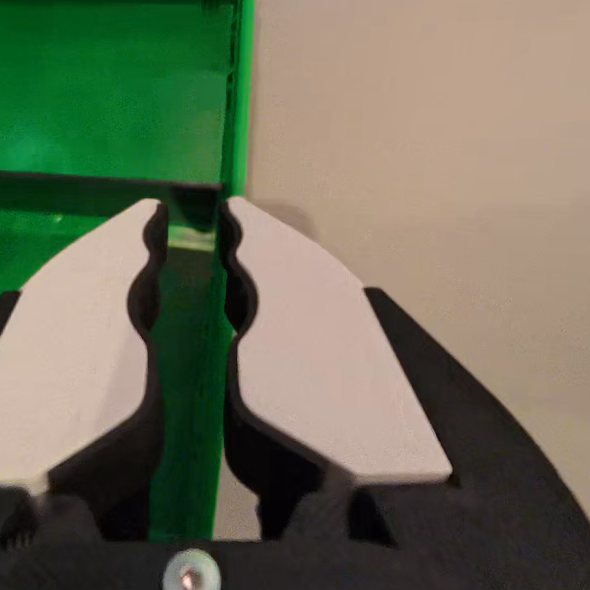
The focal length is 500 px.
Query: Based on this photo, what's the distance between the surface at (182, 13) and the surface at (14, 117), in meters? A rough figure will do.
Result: 0.12 m
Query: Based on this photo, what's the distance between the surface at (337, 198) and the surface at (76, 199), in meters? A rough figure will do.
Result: 0.13 m
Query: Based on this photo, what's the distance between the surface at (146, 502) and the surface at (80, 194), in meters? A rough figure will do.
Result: 0.15 m
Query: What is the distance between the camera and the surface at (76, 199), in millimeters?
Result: 215 mm
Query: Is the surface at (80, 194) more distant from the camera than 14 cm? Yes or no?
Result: yes
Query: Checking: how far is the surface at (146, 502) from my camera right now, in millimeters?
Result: 251 mm
